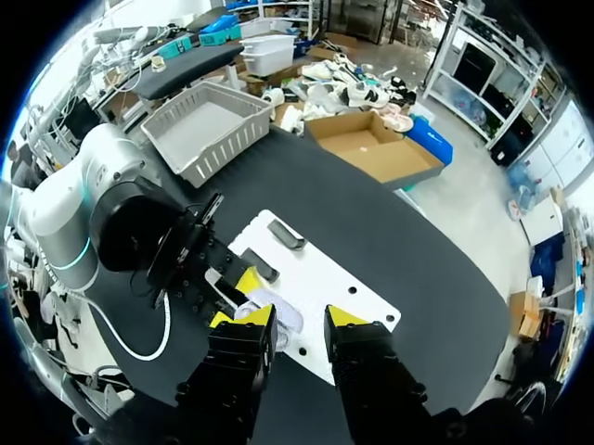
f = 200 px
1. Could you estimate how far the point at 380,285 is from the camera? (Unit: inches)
It's roughly 11.8 in from the lens.
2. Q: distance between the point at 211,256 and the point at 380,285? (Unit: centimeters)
Looks like 26.4 cm.
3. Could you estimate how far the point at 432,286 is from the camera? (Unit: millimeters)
Estimated at 294 mm.
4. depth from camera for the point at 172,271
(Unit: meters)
I'd estimate 0.145 m.
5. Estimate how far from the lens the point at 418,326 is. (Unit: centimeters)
Close to 27.0 cm.
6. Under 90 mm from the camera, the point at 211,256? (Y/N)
N
